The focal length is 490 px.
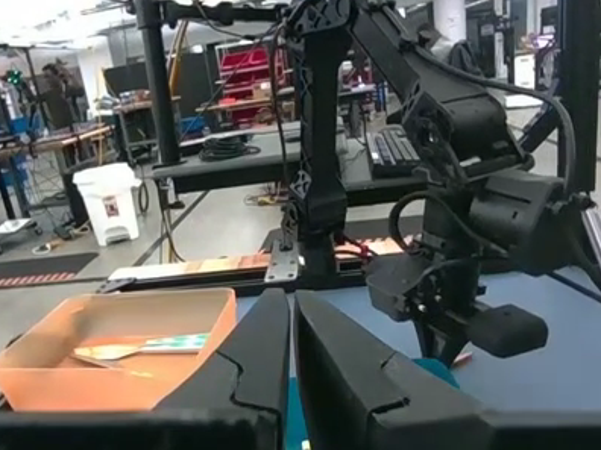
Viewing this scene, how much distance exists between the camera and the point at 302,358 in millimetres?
92

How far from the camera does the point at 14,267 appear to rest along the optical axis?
363.7cm

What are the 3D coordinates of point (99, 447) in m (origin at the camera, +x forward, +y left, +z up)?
(0.034, 0.014, -0.016)

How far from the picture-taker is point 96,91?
16.682 ft

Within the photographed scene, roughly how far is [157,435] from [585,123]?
767 mm

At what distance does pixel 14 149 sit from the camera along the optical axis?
4161 mm

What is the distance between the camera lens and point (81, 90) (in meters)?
4.968

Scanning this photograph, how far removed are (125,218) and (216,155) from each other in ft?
9.482

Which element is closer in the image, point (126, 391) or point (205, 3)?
point (126, 391)

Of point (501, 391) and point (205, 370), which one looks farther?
point (501, 391)

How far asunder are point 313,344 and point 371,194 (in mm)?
1051

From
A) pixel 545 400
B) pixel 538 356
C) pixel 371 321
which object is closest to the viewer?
pixel 545 400

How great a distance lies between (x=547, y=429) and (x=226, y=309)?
1.895 feet

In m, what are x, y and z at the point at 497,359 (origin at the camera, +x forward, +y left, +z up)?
(0.549, -0.207, -0.144)

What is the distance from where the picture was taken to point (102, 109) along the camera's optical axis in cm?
490.0

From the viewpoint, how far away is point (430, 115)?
0.447m

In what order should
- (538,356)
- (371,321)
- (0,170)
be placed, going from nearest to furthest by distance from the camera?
(538,356), (371,321), (0,170)

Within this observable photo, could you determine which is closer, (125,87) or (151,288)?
(151,288)

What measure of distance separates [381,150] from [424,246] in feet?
2.510

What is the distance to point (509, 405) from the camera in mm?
480

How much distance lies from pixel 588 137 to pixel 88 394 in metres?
0.700

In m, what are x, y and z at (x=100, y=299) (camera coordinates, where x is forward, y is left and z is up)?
(0.675, 0.285, -0.106)

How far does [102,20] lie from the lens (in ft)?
16.538
